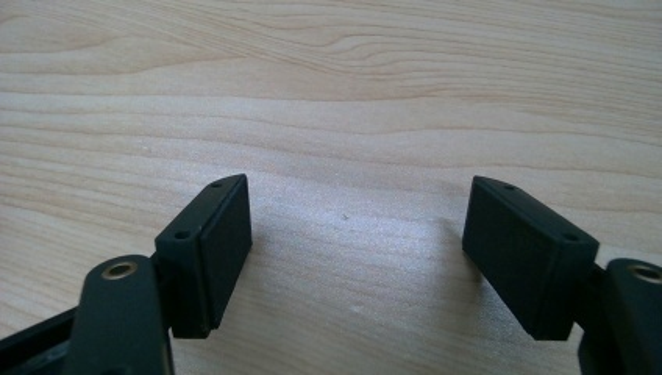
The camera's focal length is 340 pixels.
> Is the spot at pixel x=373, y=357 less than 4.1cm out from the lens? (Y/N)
N
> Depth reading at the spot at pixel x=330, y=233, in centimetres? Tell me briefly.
10.6cm from the camera.
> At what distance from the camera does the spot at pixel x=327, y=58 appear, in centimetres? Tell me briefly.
Depth: 14.4cm.
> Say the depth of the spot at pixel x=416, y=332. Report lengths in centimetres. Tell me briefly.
Its depth is about 9.3cm.
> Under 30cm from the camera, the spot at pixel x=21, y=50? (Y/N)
Y
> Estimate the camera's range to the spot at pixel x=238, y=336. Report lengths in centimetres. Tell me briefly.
Roughly 9.2cm.
